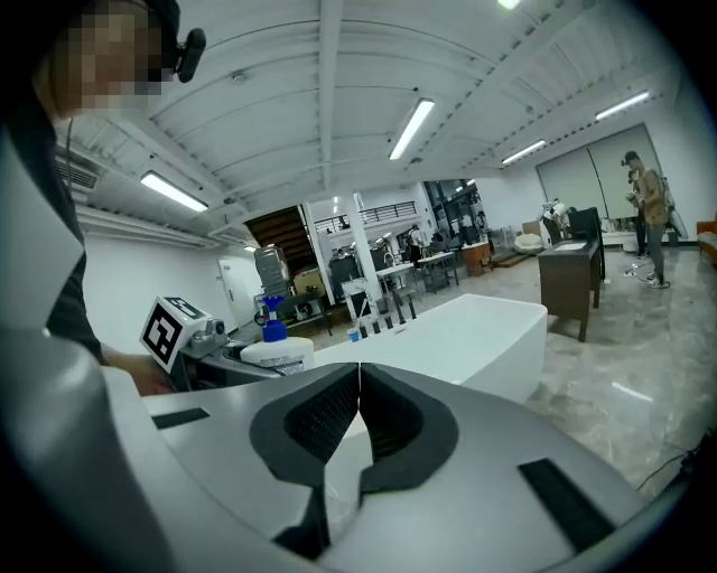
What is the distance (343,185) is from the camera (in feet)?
10.35

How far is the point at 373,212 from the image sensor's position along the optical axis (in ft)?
15.04

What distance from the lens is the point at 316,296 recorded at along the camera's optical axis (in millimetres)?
2957

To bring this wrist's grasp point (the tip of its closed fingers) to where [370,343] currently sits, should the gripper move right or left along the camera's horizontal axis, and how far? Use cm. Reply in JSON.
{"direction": "right", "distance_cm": 6.9}

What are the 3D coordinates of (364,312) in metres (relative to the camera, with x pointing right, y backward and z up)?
(0.068, -2.952, -0.574)

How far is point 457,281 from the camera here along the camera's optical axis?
3.40 meters

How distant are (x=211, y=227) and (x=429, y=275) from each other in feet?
15.63

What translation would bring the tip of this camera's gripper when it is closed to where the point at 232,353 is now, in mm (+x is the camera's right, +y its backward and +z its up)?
(-162, -75, -43)

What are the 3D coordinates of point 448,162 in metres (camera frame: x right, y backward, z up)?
(2.076, -3.272, 2.781)

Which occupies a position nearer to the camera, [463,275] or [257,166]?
[257,166]

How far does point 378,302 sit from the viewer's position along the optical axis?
322.3cm

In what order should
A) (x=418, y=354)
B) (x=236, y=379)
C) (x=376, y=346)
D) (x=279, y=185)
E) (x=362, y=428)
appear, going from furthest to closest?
(x=279, y=185)
(x=376, y=346)
(x=418, y=354)
(x=362, y=428)
(x=236, y=379)

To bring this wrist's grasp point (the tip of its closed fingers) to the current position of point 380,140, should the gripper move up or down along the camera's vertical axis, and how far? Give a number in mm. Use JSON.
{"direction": "up", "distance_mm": 2258}

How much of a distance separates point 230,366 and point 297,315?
10.361 feet

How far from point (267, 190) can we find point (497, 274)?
507.5 cm

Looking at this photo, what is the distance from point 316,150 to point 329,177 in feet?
2.08

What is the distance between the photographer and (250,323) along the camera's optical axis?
13.851 feet

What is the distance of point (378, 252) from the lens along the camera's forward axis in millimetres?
3531

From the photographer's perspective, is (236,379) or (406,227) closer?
(236,379)

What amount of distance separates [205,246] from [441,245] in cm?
603.7

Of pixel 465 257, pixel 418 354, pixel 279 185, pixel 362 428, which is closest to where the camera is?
pixel 362 428

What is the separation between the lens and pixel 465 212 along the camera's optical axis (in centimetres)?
475.8

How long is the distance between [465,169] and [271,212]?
4.84m

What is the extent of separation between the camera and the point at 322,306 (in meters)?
3.03

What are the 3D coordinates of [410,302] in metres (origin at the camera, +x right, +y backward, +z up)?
(0.366, -1.213, -0.165)

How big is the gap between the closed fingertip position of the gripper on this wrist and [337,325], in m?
3.18
